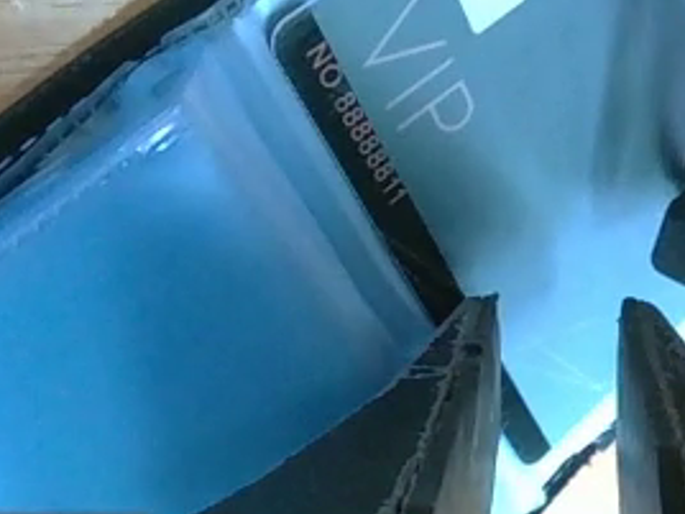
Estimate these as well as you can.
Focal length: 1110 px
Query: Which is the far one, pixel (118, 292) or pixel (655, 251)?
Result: pixel (655, 251)
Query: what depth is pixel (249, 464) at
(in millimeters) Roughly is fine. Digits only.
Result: 135
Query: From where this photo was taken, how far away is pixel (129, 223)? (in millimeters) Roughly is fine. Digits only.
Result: 116
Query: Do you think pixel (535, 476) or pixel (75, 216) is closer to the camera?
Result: pixel (75, 216)
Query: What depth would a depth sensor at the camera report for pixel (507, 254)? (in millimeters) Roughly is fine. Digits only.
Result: 148
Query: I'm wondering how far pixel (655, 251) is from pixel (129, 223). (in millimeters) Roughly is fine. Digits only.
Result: 71
